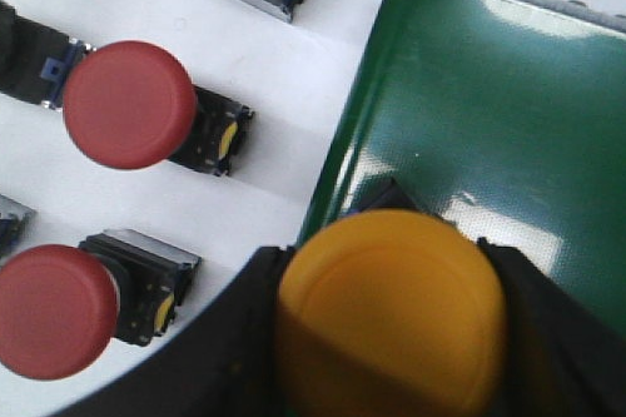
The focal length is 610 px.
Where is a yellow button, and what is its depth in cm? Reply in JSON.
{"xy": [391, 314], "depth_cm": 9.8}
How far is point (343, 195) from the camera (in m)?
0.181
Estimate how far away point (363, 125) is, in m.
0.183
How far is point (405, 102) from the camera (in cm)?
18.2
